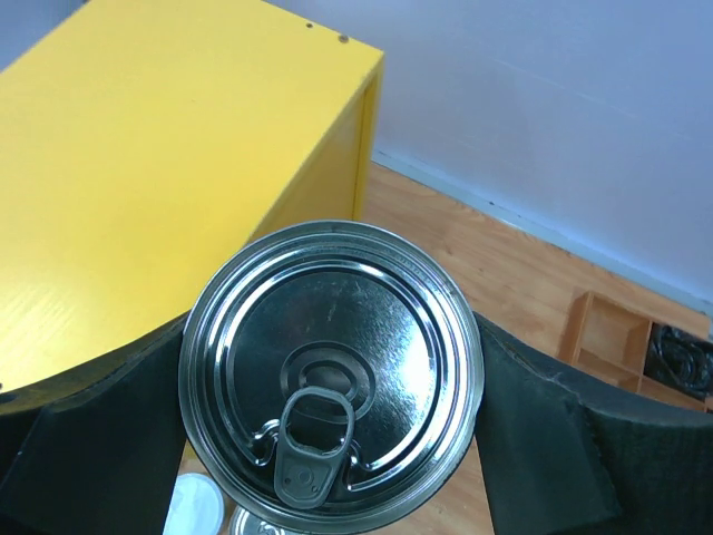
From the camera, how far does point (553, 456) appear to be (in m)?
0.07

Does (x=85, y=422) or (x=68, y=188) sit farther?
(x=68, y=188)

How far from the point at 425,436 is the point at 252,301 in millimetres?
60

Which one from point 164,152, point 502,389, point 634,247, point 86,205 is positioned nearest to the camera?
point 502,389

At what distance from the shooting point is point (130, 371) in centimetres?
9.7

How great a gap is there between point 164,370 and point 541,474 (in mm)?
92

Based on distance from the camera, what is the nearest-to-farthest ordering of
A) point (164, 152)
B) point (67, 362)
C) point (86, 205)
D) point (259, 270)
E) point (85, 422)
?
point (85, 422)
point (259, 270)
point (67, 362)
point (86, 205)
point (164, 152)

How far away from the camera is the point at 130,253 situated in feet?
0.89

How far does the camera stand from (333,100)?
32.9 cm

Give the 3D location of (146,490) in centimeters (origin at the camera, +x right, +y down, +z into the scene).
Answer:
(-5.0, 5.5, 10.3)

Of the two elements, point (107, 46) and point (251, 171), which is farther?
point (107, 46)

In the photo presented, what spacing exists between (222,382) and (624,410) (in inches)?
3.71

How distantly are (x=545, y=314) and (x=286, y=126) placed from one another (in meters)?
0.49

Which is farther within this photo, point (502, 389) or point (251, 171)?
point (251, 171)

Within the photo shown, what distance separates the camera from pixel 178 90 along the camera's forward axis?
1.067 feet

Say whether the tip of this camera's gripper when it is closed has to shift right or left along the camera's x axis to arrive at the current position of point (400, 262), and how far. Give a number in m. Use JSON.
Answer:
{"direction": "right", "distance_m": 0.020}

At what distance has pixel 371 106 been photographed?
0.39 m

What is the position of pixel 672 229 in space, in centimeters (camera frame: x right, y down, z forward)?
(44.3, -4.9, 59.5)

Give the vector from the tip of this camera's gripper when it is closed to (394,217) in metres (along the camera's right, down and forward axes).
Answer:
(0.073, -0.094, 0.542)

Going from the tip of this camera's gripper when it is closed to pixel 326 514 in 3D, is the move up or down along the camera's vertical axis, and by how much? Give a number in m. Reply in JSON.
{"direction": "down", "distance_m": 0.045}

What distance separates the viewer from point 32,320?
25.1 centimetres

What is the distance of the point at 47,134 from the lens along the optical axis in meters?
0.30

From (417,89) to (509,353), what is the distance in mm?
575

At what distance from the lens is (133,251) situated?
27.2 cm

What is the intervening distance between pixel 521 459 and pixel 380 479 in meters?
0.04

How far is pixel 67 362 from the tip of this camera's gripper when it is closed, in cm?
18.4

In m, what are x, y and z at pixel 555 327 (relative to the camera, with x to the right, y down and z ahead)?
(0.296, 0.092, 0.632)
